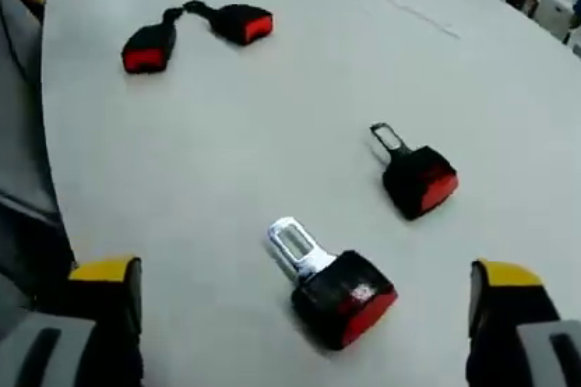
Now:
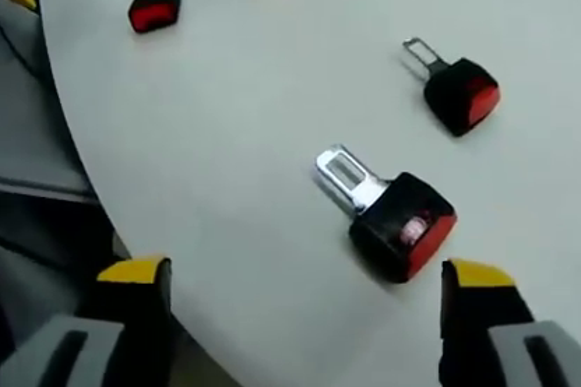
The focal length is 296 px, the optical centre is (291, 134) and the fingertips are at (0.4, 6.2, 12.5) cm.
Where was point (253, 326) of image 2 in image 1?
[199, 376]
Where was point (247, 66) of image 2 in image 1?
[227, 129]
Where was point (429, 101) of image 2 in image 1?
[386, 184]
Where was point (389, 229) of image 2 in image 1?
[329, 299]
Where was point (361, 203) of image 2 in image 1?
[305, 272]
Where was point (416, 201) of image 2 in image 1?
[358, 278]
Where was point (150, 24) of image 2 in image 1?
[140, 67]
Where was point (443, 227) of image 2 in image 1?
[381, 303]
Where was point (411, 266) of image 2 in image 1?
[347, 336]
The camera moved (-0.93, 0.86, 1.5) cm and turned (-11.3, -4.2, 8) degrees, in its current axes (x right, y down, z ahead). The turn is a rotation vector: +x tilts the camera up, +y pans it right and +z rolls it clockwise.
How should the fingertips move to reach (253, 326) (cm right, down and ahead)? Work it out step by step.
Same point in image 1: (199, 376)
Lens distortion: too large to triangulate
Estimated depth ≈ 14.0 cm
Right of the camera ≈ -2.2 cm
Down from the camera ≈ 10.8 cm
From the fingertips = (right, down, depth) − fingertips = (-2.2, 10.8, 14.0) − (0.4, 6.2, 12.5) = (-2.6, 4.6, 1.5) cm
Between the fingers? no
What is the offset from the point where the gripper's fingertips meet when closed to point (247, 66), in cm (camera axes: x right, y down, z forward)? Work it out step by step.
Same point in image 1: (227, 129)
Lens distortion: too large to triangulate
Estimated depth ≈ 23.3 cm
Right of the camera ≈ -3.5 cm
Down from the camera ≈ -5.5 cm
From the fingertips = (right, down, depth) − fingertips = (-3.5, -5.5, 23.3) − (0.4, 6.2, 12.5) = (-3.9, -11.7, 10.8) cm
Between the fingers? no
